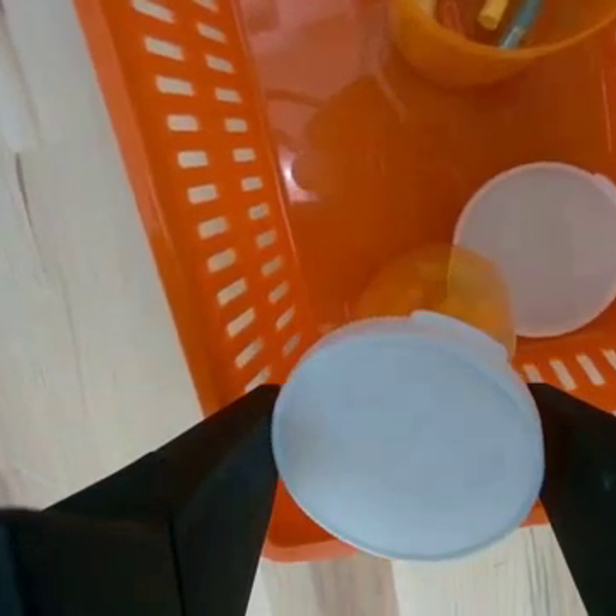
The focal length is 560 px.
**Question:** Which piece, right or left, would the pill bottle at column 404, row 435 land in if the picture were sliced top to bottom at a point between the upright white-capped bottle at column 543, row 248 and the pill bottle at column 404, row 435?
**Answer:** Left.

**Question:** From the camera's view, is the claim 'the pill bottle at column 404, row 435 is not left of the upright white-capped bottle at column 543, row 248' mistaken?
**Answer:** Yes.

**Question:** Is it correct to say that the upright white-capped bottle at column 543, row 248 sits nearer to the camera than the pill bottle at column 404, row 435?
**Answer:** No.

